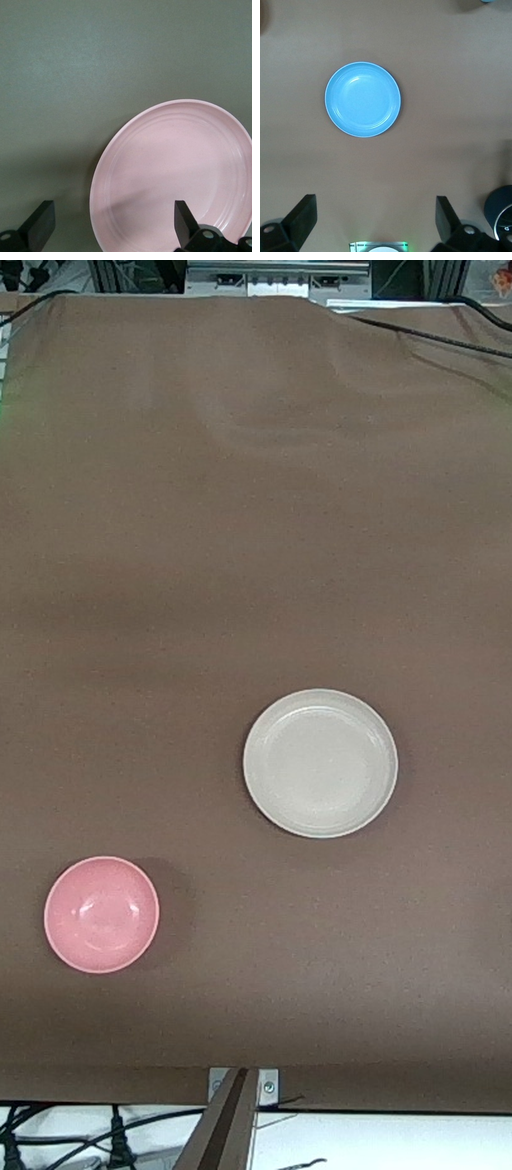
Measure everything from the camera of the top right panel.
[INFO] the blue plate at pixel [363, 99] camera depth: 55 centimetres
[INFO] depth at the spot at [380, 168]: 61 centimetres
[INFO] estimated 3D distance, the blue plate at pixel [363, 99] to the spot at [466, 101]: 28 centimetres
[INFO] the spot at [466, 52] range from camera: 52 centimetres
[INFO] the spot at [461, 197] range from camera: 63 centimetres
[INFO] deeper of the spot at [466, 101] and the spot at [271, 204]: the spot at [271, 204]
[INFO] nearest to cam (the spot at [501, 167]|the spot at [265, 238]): the spot at [265, 238]
